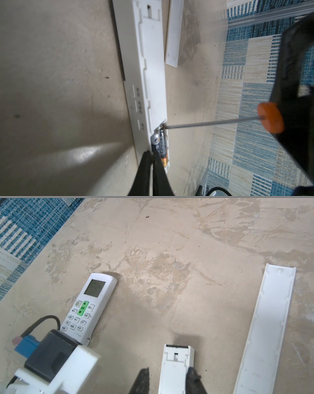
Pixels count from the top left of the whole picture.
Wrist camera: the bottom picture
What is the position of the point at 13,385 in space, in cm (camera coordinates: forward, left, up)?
(14.6, 11.1, -6.5)

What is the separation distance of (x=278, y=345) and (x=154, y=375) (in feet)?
0.435

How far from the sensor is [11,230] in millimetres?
475

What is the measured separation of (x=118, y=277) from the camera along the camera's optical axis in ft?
0.978

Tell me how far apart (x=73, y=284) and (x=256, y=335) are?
1.051 feet

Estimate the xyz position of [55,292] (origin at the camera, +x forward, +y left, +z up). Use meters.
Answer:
(0.359, 0.204, 0.008)

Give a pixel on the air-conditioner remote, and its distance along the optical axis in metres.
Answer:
(89, 306), 0.270 metres

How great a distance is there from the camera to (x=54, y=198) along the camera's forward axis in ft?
1.713

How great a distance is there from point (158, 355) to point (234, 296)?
0.369ft

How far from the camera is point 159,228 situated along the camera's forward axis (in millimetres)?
306

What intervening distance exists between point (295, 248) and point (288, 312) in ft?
0.256

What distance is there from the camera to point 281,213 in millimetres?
215

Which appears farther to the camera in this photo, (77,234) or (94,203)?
(94,203)

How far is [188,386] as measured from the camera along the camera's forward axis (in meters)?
0.084

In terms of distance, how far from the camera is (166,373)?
17.5 cm

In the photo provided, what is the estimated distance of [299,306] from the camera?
0.166m

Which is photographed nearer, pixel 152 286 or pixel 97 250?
pixel 152 286

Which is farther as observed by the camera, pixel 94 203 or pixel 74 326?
pixel 94 203
